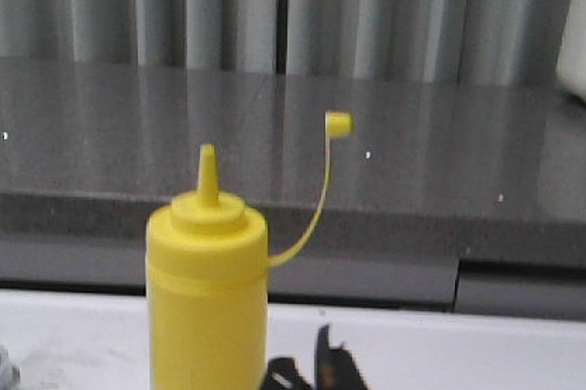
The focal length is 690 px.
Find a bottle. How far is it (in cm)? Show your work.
Pixel: (207, 240)
Opposite edges: (146, 271), (267, 315)
Span in pixels = sqrt((267 - 146)^2 + (315 - 271)^2) = 129 px
True span ≈ 6.7 cm
Depth = focal length * true span / span in pixels = 690 * 6.7 / 129 = 35.8 cm
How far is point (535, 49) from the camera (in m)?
1.155
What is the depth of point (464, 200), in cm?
61.4
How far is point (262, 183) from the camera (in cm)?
63.4
